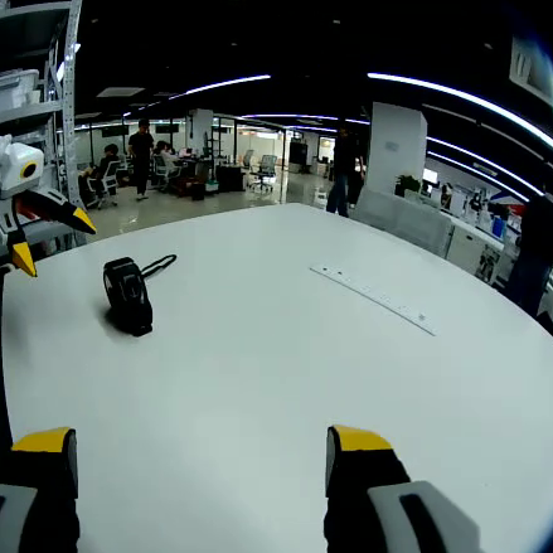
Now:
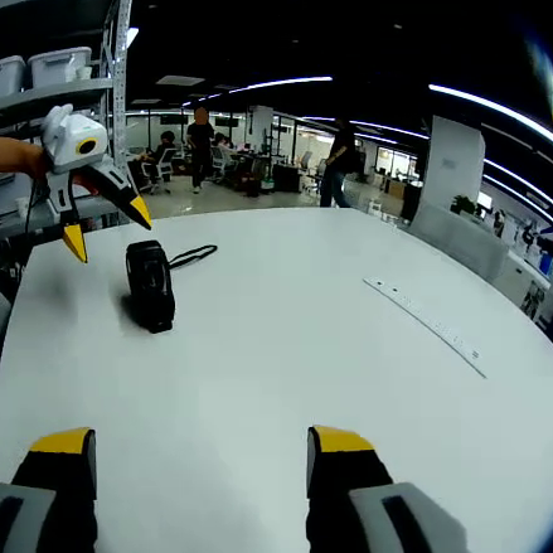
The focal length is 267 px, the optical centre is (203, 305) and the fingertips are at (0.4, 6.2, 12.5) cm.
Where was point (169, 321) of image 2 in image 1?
[149, 327]
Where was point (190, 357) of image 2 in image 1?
[171, 359]
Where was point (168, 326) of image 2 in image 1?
[149, 331]
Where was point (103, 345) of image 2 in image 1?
[91, 356]
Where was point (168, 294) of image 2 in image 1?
[145, 302]
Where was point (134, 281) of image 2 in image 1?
[114, 295]
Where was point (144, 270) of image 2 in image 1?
[124, 284]
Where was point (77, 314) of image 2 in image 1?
[63, 331]
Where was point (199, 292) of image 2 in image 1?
[170, 299]
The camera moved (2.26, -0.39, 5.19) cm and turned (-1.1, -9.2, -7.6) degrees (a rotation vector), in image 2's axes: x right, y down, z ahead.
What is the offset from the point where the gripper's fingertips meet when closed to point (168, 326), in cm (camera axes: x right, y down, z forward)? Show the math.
In image 1: (149, 331)
Lens distortion: small
With the camera's turn undone = (149, 331) rotated by (1.1, 9.2, 7.6) degrees = (190, 321)
Shift in x = 190 − 168 = 22 px
Pixels from centre = 190 − 203 = -13 px
Depth = (focal length × move right − pixels from centre × move ahead) / shift = (267 × 2.26 − (-13) × 5.19) / 22 = (603.42 − (-67.47)) / 22 = 670.89 / 22 = 30.5 cm
Right of the camera = (x − centre x) × depth / focal length = (168 − 203) × 30.5 / 267 = -4.0 cm
Down from the camera = (y − centre y) × depth / focal length = (326 − 305) × 30.5 / 267 = 2.4 cm
Offset = (right, down, depth) − fingertips = (-4.0, 2.4, 30.5) − (0.4, 6.2, 12.5) = (-4.4, -3.8, 18.0) cm
Between the fingers? no
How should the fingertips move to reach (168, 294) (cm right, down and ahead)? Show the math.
In image 1: (145, 302)
Lens distortion: small
With the camera's turn undone = (145, 302) rotated by (1.1, 9.2, 7.6) degrees = (190, 292)
Shift in x = 190 − 168 = 22 px
Pixels from centre = 190 − 203 = -13 px
Depth = (focal length × move right − pixels from centre × move ahead) / shift = (267 × 2.26 − (-13) × 5.19) / 22 = (603.42 − (-67.47)) / 22 = 670.89 / 22 = 30.5 cm
Right of the camera = (x − centre x) × depth / focal length = (168 − 203) × 30.5 / 267 = -4.0 cm
Down from the camera = (y − centre y) × depth / focal length = (294 − 305) × 30.5 / 267 = -1.3 cm
Offset = (right, down, depth) − fingertips = (-4.0, -1.3, 30.5) − (0.4, 6.2, 12.5) = (-4.4, -7.5, 18.0) cm
Between the fingers? no
